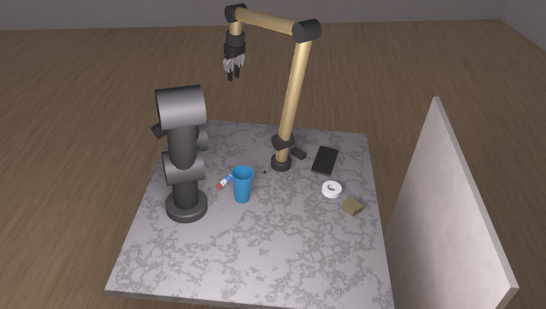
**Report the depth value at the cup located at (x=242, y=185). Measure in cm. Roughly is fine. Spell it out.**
One hundred thirty-two centimetres.

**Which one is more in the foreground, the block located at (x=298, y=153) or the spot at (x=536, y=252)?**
The block located at (x=298, y=153).

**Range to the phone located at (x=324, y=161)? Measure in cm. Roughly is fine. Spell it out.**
One hundred fifty-five centimetres.

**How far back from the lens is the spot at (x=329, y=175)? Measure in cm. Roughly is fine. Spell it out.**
One hundred fifty centimetres.

